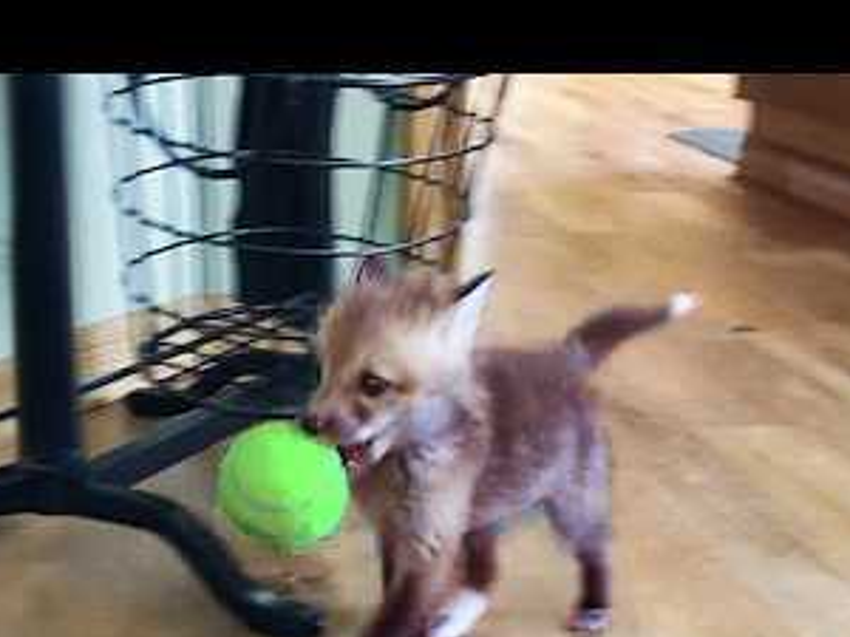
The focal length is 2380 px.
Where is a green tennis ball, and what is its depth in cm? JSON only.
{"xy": [281, 488], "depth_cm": 119.4}
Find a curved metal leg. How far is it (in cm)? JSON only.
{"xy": [43, 502], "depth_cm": 126.7}
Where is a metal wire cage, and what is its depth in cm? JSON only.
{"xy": [279, 213], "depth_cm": 151.3}
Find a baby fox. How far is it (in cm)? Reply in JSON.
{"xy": [457, 451], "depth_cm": 117.3}
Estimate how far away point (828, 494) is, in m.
1.44
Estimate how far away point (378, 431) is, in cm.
115.2
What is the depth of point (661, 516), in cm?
139.0
